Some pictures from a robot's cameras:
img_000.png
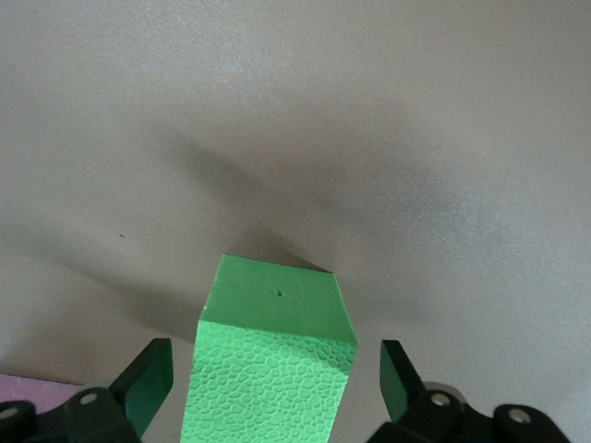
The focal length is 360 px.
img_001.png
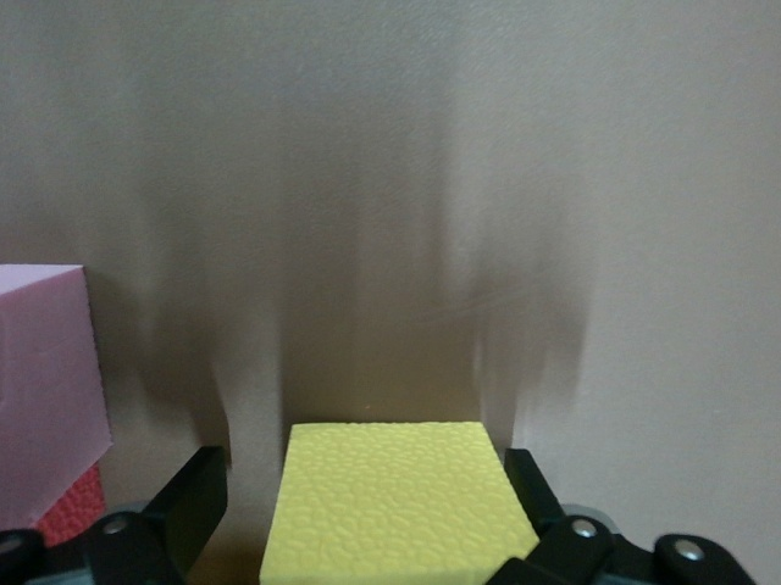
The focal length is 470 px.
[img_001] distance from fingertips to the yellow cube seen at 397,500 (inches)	2.0
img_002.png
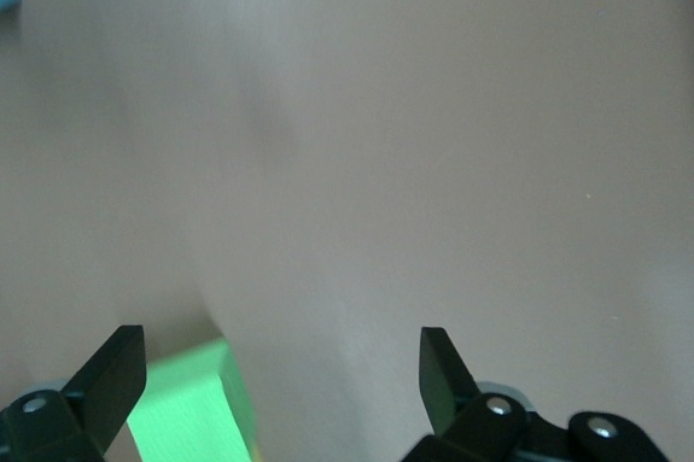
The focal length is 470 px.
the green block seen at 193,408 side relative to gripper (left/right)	left
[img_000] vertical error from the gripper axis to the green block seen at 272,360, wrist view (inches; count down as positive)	-0.5
